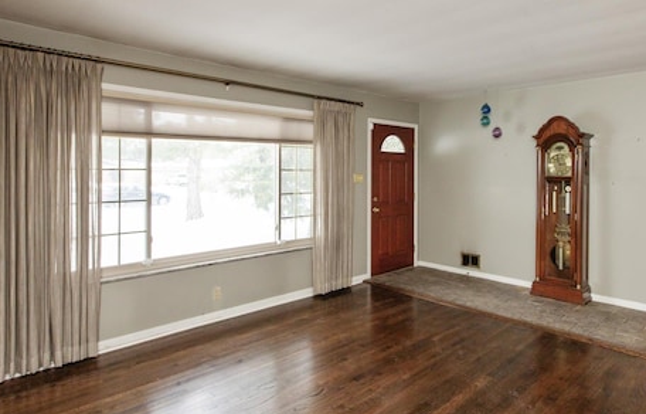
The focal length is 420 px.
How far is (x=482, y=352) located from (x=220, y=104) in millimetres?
3237

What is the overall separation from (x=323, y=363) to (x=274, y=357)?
1.33 ft

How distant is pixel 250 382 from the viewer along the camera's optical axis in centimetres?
302

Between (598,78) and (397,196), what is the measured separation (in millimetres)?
2839

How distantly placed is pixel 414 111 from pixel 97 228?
13.9 ft

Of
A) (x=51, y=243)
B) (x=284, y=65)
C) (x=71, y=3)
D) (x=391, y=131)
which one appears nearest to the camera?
(x=71, y=3)

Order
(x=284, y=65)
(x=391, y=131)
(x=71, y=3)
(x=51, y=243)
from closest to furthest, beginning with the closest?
(x=71, y=3) → (x=51, y=243) → (x=284, y=65) → (x=391, y=131)

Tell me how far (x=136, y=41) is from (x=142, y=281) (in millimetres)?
1968

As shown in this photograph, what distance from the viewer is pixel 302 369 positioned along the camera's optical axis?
3.16 metres

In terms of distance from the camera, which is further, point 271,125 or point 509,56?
point 271,125

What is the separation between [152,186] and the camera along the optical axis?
388 centimetres

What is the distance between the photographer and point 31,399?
297cm

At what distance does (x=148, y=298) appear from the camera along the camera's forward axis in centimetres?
385

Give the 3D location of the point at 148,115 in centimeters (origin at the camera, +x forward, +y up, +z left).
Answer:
(379, 79, 148)

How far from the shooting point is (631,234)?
4.00 meters

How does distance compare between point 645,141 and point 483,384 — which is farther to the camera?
point 645,141

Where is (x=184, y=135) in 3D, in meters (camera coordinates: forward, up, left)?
(4.00, 0.66, 1.24)

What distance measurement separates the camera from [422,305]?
452 centimetres

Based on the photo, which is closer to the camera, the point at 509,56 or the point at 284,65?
the point at 509,56

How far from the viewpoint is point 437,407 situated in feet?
8.40

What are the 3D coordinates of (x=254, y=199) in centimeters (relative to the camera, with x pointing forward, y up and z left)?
(459, 9, 70)

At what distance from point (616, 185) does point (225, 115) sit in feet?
13.4

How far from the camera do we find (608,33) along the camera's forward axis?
2796mm
